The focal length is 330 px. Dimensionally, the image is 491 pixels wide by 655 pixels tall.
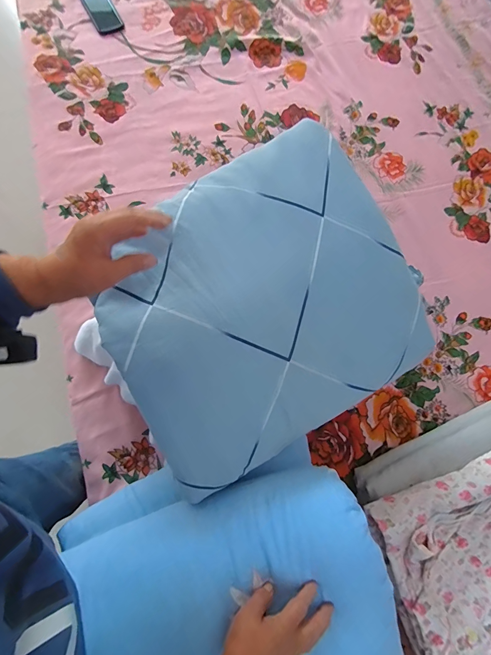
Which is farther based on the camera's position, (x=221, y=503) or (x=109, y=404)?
(x=109, y=404)

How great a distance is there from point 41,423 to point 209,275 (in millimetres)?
865

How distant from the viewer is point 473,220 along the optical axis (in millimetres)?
892

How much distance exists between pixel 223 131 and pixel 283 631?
1056 millimetres

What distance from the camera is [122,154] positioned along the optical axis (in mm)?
862

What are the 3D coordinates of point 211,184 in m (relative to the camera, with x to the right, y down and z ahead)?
(-0.053, -0.218, 0.505)

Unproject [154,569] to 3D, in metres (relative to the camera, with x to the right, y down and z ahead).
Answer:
(-0.130, 0.344, 0.470)

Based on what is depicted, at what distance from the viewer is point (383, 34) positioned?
1.020 m

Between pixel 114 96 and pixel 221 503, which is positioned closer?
pixel 221 503

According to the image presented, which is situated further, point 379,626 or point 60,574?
point 379,626

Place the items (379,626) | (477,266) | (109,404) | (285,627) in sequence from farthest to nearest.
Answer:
(477,266)
(109,404)
(379,626)
(285,627)

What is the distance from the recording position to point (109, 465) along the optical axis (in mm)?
684

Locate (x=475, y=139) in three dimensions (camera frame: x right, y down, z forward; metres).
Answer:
(0.660, -0.539, 0.946)

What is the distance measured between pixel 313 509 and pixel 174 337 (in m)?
0.320

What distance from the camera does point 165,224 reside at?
1.218 feet

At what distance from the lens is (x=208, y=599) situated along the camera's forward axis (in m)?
0.448

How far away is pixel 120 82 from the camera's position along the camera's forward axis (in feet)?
3.028

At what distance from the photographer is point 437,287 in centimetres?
84.2

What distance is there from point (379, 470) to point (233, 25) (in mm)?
1287

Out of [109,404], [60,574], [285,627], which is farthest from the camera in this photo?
[109,404]

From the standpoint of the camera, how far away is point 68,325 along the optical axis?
2.442 feet

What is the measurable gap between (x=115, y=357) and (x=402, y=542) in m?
0.594

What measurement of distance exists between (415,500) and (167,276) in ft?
1.969
